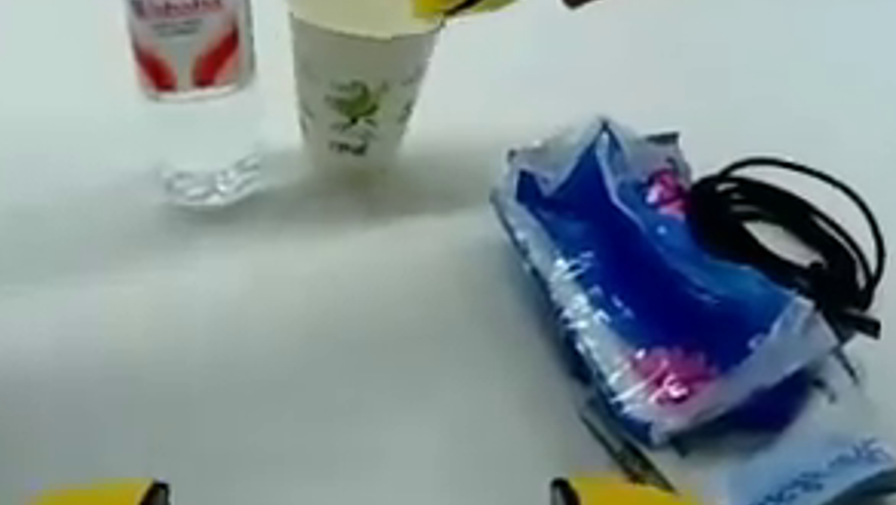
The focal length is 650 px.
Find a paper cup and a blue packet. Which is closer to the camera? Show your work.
Paper cup: at (359, 68), depth ≈ 26.8 cm
Blue packet: at (686, 344), depth ≈ 20.0 cm
Depths: 20.0 < 26.8
Closer to the camera: blue packet
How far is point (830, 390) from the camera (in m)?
0.20
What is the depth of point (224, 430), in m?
0.20
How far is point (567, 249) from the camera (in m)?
0.24
